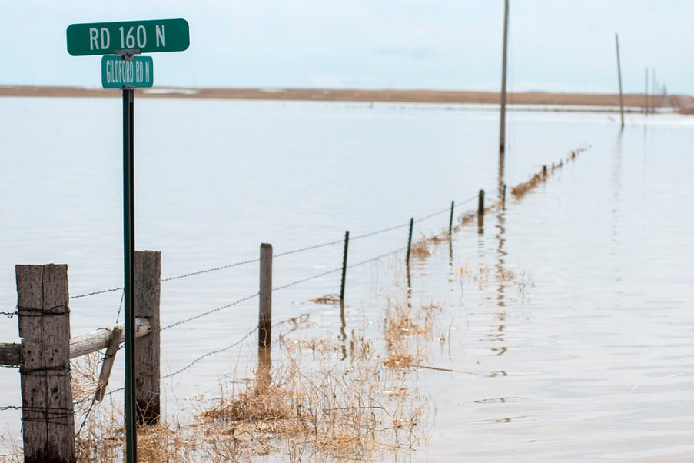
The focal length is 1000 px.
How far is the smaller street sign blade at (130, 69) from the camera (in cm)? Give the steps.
Edge pixels: (100, 71), (153, 71)
True size ≈ 31.4 cm
Apparent size = 153 − 100 = 53 px
Depth = focal length × true size / apparent size = 1000 × 31.4 / 53 = 592.5 cm
